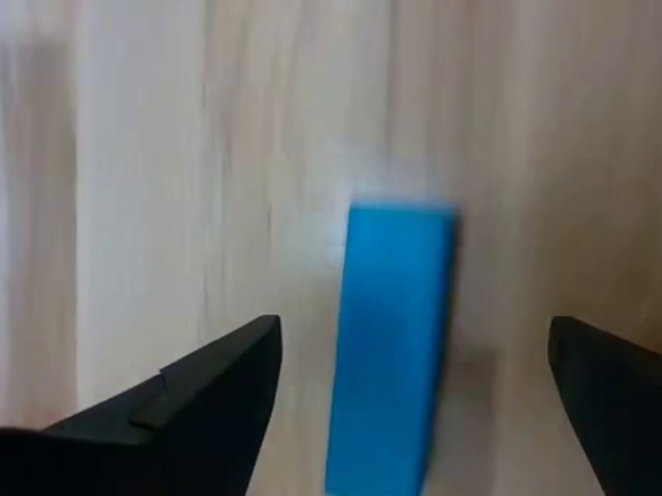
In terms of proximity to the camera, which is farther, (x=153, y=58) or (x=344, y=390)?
(x=153, y=58)

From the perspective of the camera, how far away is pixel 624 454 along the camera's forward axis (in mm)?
74

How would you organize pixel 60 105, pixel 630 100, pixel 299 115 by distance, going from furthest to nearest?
pixel 60 105
pixel 299 115
pixel 630 100

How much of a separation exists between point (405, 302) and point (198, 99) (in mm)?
84

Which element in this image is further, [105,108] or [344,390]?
[105,108]

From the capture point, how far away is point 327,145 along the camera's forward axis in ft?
0.419

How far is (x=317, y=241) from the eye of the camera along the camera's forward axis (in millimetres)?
130

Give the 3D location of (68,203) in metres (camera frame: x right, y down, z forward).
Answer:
(-0.081, -0.014, 0.155)

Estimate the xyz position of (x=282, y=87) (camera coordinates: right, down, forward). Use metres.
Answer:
(-0.013, -0.044, 0.131)

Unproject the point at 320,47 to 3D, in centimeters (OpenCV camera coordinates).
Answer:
(-0.3, -5.4, 12.7)

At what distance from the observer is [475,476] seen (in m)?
0.119

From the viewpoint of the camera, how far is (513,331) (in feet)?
0.377

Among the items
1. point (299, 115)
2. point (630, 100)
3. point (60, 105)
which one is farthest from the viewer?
point (60, 105)

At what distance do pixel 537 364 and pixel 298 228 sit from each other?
7.2 cm

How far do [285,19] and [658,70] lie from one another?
0.095m

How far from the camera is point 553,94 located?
11.0 centimetres

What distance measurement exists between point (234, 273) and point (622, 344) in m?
0.099

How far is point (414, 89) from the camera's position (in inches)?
4.72

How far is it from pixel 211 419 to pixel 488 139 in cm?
8.9

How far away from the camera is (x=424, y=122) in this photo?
0.119 m

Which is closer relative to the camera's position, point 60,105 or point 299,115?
point 299,115

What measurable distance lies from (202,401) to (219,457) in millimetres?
13

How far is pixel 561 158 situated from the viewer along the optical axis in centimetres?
11.0
